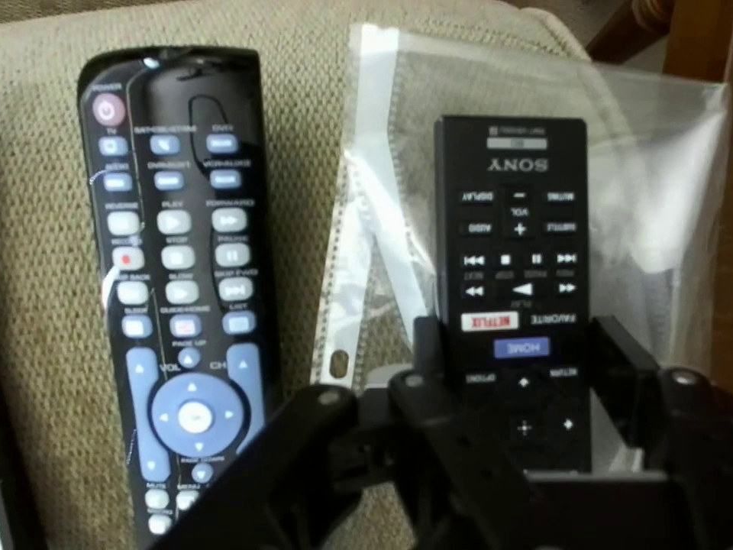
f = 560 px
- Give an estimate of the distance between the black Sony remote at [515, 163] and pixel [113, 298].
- Around 118 mm.
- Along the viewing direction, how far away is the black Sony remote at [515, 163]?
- Around 154 mm.
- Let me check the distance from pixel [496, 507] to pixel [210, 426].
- Around 108 mm.
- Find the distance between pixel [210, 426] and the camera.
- Around 165 mm.
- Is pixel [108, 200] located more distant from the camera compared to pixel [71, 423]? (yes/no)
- No.
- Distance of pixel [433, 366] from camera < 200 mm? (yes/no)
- Yes.
